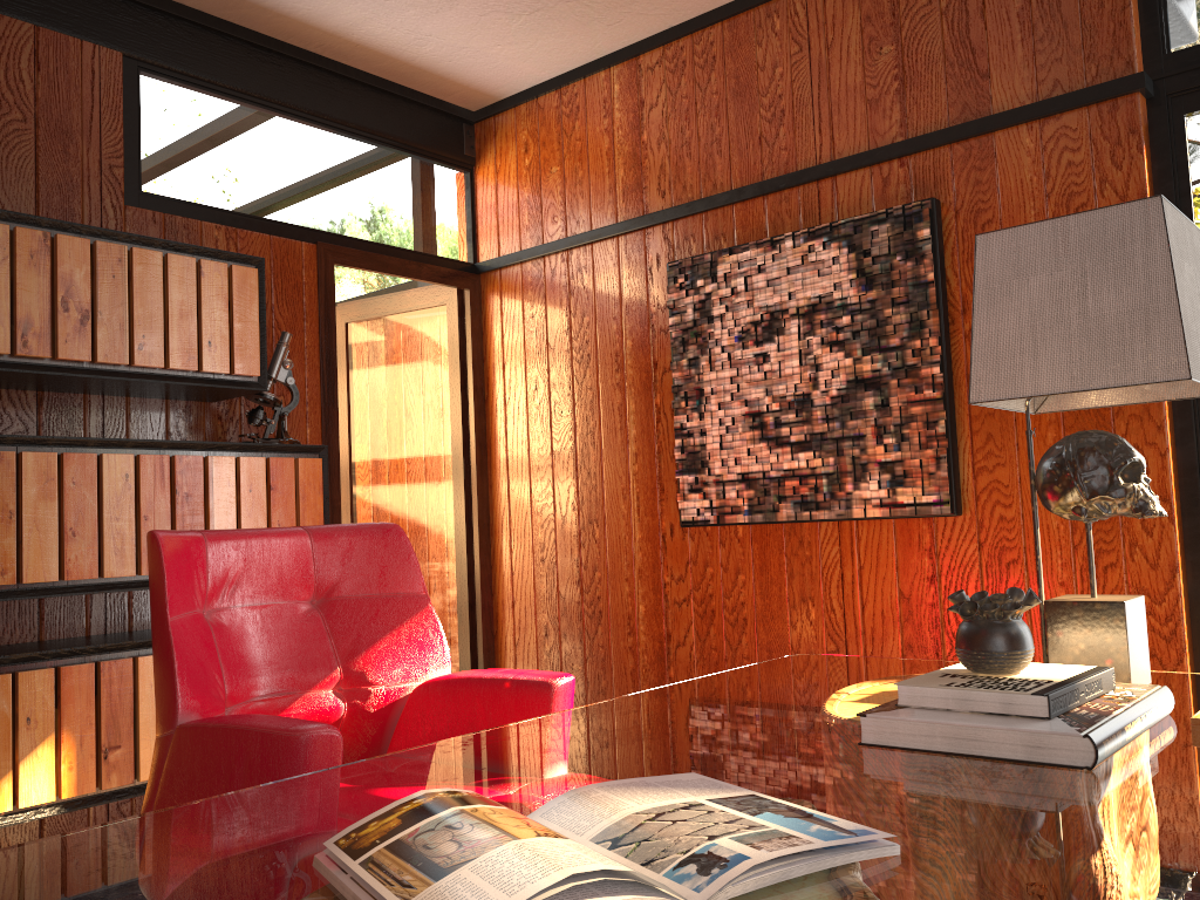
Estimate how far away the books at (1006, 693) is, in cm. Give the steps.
Opposite edges: (899, 681), (1104, 694)
Real size ≈ 27.2 cm
Size in pixels = sqrt((1104 - 899)^2 + (694 - 681)^2) = 205 px
Focal length ≈ 1040 px
Depth = focal length * real size / size in pixels = 1040 * 27.2 / 205 = 138.0 cm
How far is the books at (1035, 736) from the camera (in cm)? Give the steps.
Opposite edges: (861, 738), (1171, 712)
Real size ≈ 40.9 cm
Size in pixels = sqrt((1171 - 861)^2 + (738 - 712)^2) = 311 px
Depth = focal length * real size / size in pixels = 1040 * 40.9 / 311 = 136.8 cm
